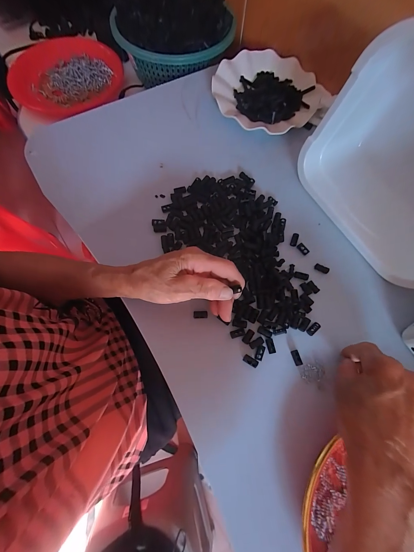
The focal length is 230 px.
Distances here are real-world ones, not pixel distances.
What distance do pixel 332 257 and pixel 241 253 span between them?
0.132 metres

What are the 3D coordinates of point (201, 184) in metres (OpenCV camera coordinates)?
(-0.009, -0.142, 0.355)

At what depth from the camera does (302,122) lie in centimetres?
38.0

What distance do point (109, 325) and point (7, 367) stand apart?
19.7 centimetres

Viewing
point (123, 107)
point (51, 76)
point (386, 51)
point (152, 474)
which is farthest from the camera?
point (152, 474)

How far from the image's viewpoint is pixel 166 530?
21.41 inches

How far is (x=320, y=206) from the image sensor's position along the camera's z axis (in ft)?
1.150

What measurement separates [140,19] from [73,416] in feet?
2.144

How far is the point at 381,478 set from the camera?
0.529 feet

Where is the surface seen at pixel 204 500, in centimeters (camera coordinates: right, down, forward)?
(-0.8, 77.5, 78.8)

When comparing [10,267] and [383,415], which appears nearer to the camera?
[383,415]

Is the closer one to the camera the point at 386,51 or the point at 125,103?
the point at 386,51

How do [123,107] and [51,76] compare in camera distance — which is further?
[51,76]

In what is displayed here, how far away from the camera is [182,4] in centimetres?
37.8

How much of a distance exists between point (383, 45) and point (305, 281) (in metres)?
0.252

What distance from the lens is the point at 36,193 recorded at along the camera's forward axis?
1.599m

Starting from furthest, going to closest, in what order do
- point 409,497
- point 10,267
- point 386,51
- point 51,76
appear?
point 51,76, point 10,267, point 386,51, point 409,497

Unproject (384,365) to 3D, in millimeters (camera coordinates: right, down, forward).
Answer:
(158, 80, 204)

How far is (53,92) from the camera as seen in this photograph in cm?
50.7

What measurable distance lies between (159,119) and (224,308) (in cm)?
35.4

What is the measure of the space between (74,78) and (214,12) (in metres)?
0.324

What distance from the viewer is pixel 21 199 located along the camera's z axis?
1.655 metres

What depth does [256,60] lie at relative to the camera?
1.340ft
